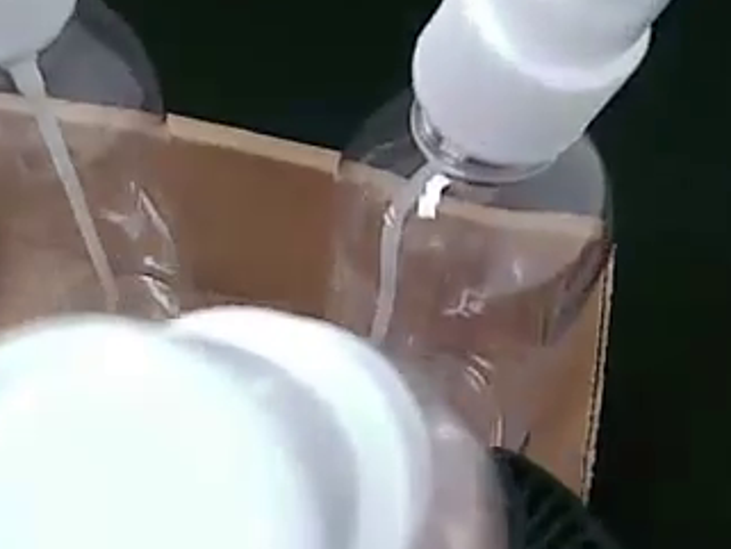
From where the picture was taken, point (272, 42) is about 29 centimeters away.
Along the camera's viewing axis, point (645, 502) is 22 centimeters out.
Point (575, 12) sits 11 centimeters from the camera.
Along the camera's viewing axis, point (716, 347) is 24 centimeters out.
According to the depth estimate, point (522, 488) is 12 centimeters from the camera.
